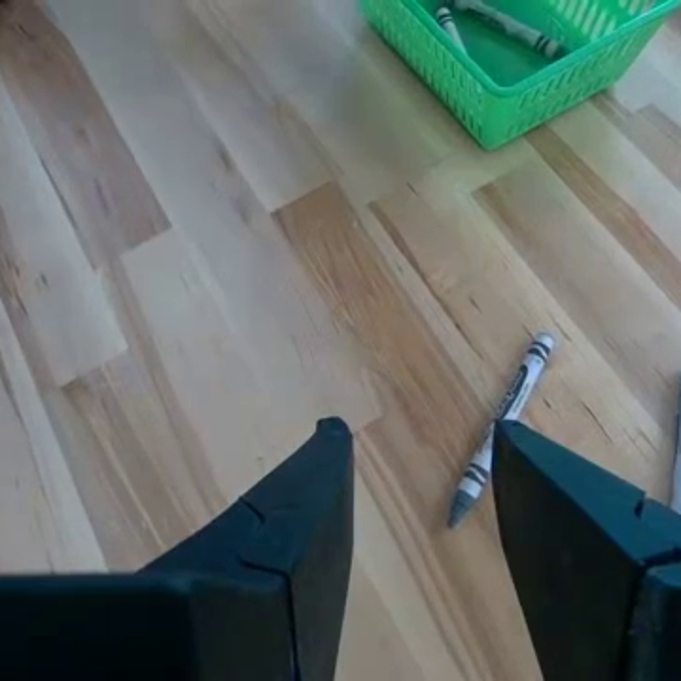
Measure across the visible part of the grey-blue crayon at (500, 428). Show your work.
Actual span ~ 9.2 cm
Edges: (452, 526), (548, 333)
Apparent span = sqrt((548 - 452)**2 + (526 - 333)**2) = 216 px
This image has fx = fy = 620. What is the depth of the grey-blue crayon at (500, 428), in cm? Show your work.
Depth = focal length * actual span / apparent span = 620 * 9.2 / 216 = 26.4 cm
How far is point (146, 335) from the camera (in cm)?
28.2
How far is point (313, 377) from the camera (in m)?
0.271
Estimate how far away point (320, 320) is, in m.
0.282
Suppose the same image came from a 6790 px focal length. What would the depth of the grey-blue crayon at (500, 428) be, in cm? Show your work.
Depth = focal length * actual span / apparent span = 6790 * 9.2 / 216 = 289.2 cm
